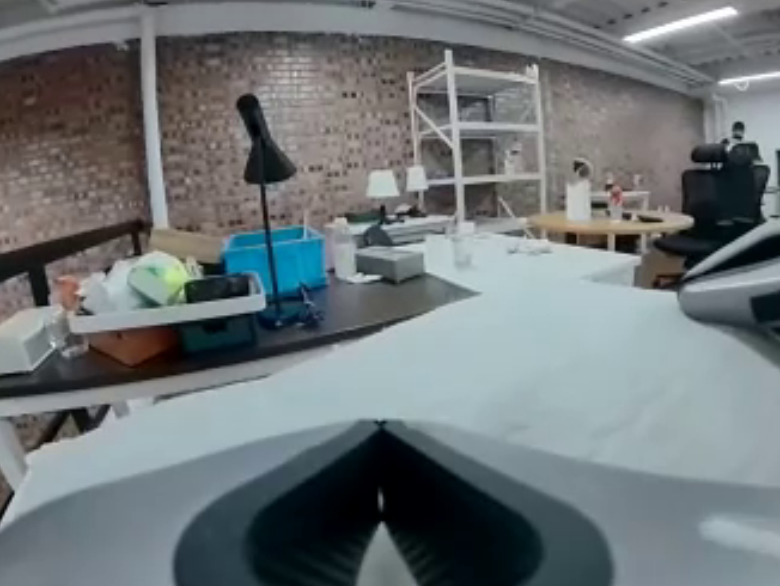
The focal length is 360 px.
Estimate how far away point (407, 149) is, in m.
3.14
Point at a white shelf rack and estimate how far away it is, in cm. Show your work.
Position in the image: (510, 82)
Edges: (414, 136), (540, 128)
Span in pixels = sqrt((540 - 414)^2 + (136 - 128)^2) = 126 px
True span: about 108.6 cm
Distance from the camera = focal length * true span / span in pixels = 360 * 108.6 / 126 = 310.3 cm
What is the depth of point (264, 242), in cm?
134.5
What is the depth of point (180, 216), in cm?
256.5
